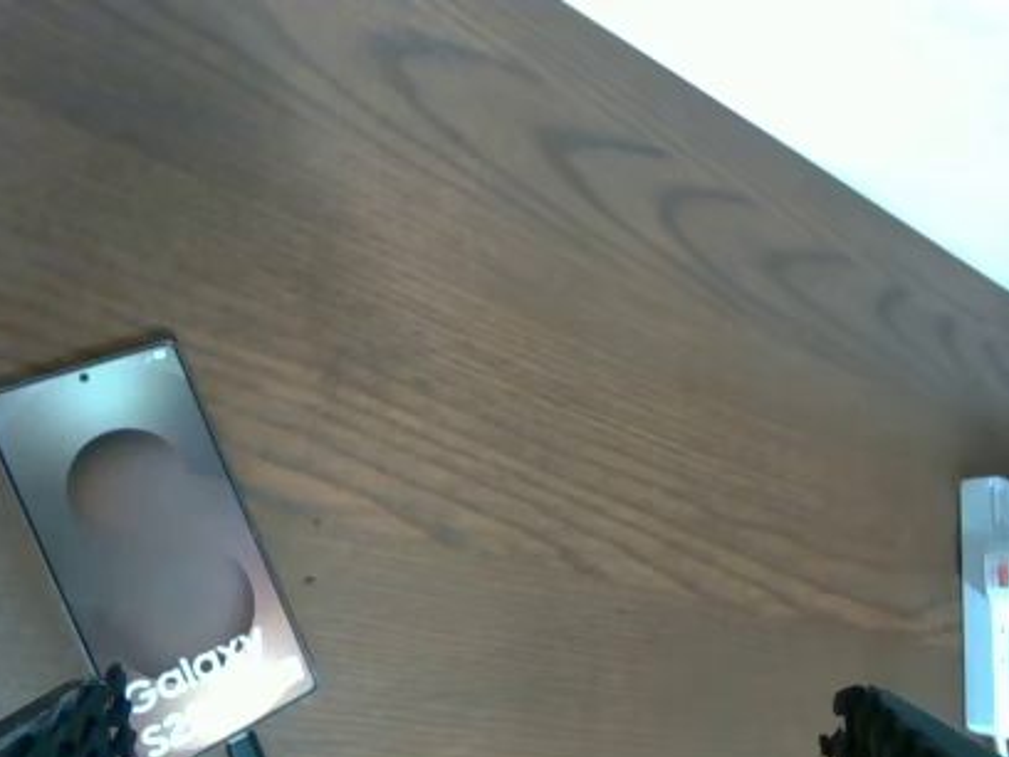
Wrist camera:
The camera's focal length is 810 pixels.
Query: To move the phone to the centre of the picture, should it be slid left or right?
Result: right
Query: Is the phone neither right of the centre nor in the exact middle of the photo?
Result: yes
